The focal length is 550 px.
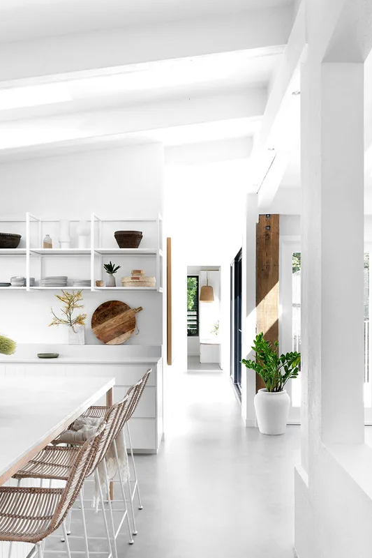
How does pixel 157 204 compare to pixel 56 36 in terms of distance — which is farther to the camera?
pixel 157 204

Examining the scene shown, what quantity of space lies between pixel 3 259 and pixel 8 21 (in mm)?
2895

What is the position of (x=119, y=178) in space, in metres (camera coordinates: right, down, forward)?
(-0.66, -0.99, 5.55)

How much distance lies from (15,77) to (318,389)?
247 cm

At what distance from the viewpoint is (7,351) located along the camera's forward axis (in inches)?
104

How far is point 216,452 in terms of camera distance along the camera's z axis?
498 cm

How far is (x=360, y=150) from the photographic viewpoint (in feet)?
7.88

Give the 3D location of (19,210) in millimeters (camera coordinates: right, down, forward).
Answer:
(-1660, -682, 5546)

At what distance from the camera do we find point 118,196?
18.2ft

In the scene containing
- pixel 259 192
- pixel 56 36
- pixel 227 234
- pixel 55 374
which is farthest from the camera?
pixel 227 234

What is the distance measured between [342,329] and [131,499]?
175 cm

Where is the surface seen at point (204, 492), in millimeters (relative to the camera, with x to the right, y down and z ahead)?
(130, 1528, 3908)

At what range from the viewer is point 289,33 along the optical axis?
3212 millimetres

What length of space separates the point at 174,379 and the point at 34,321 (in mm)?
4705

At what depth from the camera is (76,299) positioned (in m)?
5.45

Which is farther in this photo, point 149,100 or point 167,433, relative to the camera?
point 167,433

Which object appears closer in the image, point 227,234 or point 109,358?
point 109,358

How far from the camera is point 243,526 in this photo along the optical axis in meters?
3.30

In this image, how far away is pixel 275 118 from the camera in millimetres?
3778

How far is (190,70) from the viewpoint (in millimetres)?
3873

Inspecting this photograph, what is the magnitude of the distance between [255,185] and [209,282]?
285 inches

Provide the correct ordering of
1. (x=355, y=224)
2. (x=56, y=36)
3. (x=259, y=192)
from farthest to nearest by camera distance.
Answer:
(x=259, y=192), (x=56, y=36), (x=355, y=224)

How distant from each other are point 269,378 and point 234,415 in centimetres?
126
